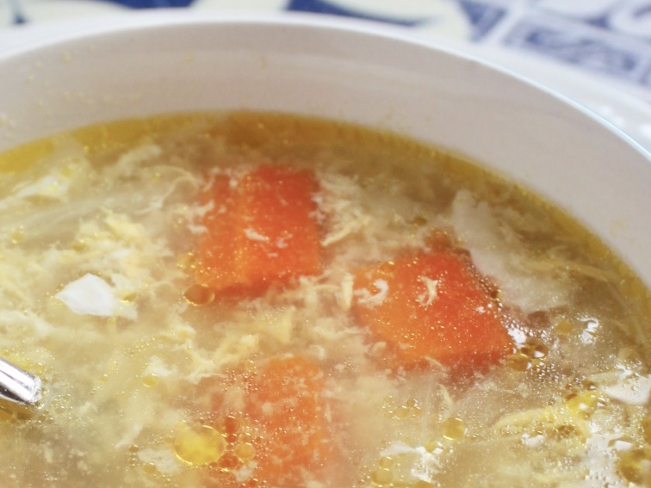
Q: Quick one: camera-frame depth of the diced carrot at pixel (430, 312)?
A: About 0.290 metres from the camera.
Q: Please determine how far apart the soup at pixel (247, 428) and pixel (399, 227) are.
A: Just about 0.043 metres.
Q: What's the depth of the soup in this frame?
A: Close to 0.276 metres.
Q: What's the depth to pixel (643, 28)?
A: Depth: 0.398 metres.
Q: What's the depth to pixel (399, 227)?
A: 0.301 metres from the camera.
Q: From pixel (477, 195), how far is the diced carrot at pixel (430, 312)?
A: Straight line: 0.020 metres.
